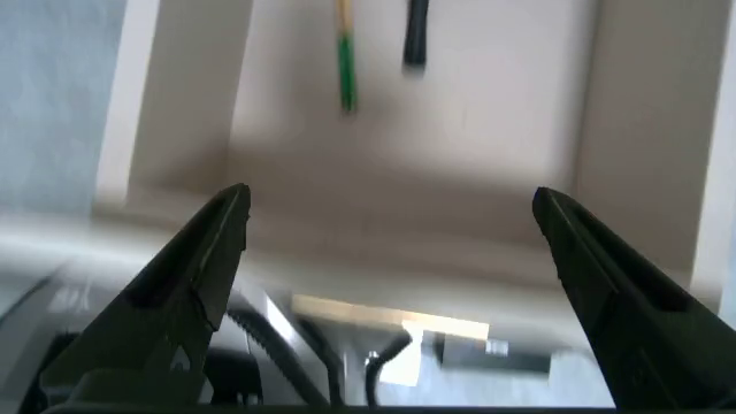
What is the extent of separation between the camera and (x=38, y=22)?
77.1cm

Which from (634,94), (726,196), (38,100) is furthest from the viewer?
(38,100)

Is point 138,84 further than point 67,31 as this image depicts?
No

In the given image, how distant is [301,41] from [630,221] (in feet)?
1.066

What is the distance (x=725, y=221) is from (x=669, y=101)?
0.087m

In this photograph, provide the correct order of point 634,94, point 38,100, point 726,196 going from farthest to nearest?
point 38,100, point 634,94, point 726,196

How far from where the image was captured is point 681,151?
23.0 cm

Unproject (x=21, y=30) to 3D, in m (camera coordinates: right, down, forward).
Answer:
(-0.713, -0.367, 0.768)

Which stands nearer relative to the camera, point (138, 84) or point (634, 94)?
point (138, 84)

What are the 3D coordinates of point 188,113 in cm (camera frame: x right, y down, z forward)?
(-12.9, -6.8, 27.0)

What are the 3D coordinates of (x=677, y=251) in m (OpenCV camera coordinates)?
(0.185, 0.026, 0.219)

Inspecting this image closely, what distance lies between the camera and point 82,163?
2.458 feet

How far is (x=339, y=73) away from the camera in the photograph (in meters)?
0.372

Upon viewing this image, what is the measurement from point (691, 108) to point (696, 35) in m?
0.049

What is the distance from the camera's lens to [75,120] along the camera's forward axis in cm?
75.5

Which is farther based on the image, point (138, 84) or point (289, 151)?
point (289, 151)

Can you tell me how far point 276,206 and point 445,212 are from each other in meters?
0.166

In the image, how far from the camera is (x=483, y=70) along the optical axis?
37.7 centimetres

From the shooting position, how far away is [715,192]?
0.681 feet

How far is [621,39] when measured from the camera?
310mm

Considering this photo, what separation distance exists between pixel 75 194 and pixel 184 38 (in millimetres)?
687

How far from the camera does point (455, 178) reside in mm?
368

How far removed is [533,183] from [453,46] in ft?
0.521
